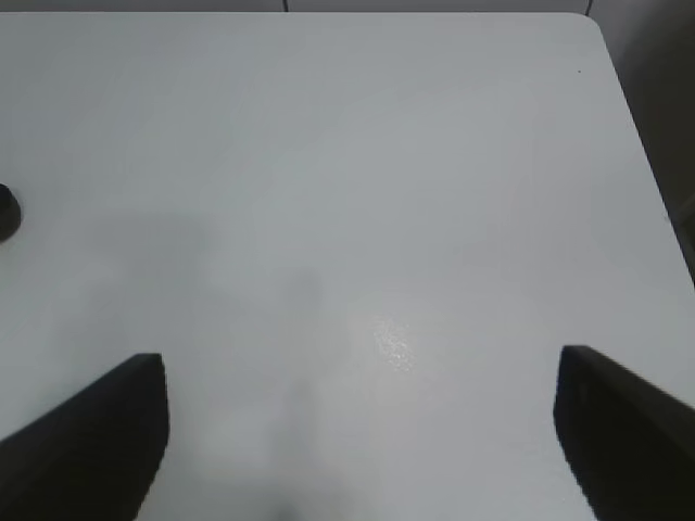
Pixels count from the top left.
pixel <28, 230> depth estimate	422 millimeters.
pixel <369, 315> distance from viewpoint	391 millimeters.
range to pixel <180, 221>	434 millimeters.
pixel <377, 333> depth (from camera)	382 millimeters.
